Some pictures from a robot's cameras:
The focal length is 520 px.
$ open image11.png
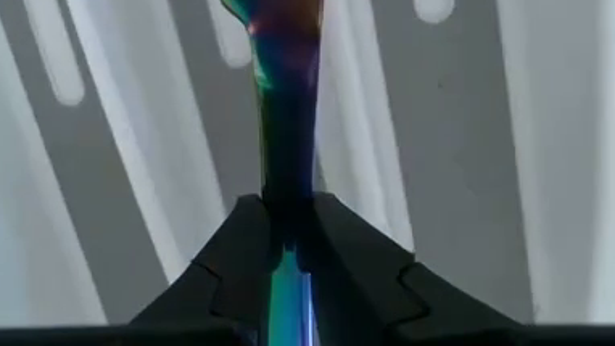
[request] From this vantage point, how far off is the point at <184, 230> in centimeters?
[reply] Approximately 15.1 centimetres.
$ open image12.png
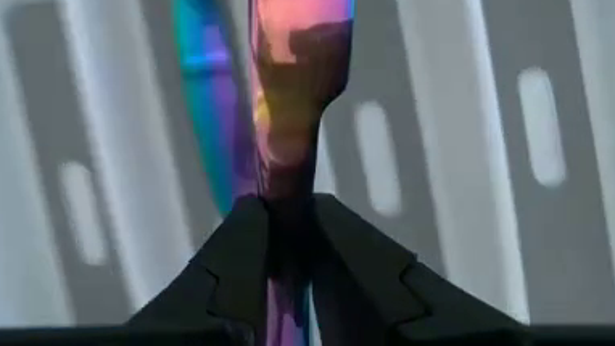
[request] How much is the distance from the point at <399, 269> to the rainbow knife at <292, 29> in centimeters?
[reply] Approximately 4.2 centimetres.
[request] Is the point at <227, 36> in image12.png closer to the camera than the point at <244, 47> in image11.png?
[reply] No.
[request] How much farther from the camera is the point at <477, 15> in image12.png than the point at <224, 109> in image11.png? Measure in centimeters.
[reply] 5.4 centimetres.
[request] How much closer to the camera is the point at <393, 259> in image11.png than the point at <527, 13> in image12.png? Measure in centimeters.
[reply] 11.8 centimetres.
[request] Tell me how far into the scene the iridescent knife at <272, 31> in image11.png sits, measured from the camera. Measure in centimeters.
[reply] Approximately 8.3 centimetres.
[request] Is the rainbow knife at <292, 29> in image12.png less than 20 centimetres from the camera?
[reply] Yes.
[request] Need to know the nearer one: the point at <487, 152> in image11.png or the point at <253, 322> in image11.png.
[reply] The point at <253, 322> in image11.png.
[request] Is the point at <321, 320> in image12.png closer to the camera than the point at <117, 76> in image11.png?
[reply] Yes.
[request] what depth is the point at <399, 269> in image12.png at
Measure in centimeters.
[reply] Approximately 7.7 centimetres.
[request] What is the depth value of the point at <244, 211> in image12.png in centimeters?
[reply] Approximately 9.9 centimetres.
